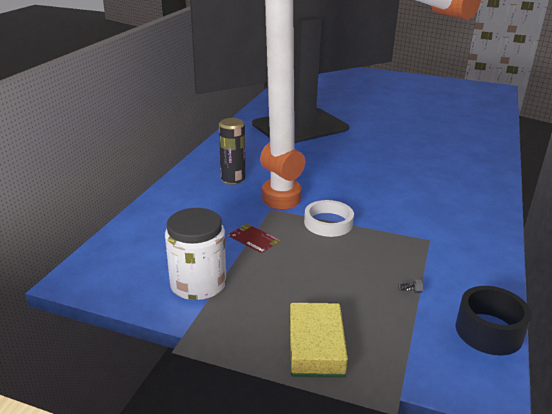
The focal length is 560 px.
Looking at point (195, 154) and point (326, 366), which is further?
point (195, 154)

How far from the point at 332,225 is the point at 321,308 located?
241 millimetres

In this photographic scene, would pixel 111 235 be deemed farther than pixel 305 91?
No

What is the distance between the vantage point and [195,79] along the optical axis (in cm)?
125.8

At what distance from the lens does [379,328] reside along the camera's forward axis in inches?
32.16

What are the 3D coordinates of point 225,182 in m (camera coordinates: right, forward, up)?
(-0.108, 1.188, 0.052)

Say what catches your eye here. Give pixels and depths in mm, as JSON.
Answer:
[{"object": "monitor", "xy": [315, 46], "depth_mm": 1347}, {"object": "jar", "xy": [196, 253], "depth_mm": 813}, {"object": "can", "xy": [232, 150], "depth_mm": 1145}]

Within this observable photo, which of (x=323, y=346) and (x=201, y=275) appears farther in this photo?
(x=201, y=275)

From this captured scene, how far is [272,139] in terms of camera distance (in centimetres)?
105.1

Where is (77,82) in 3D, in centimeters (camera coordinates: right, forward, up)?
(-39.4, 110.9, 24.7)

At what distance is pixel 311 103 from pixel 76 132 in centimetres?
58.3

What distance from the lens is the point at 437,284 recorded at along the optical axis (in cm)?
90.9

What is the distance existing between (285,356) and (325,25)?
890 mm

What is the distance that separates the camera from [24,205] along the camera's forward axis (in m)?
1.033

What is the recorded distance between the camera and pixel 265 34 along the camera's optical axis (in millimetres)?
1293

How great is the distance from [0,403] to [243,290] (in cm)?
49.3

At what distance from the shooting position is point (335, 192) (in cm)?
116.8

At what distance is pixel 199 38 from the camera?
1.217 m
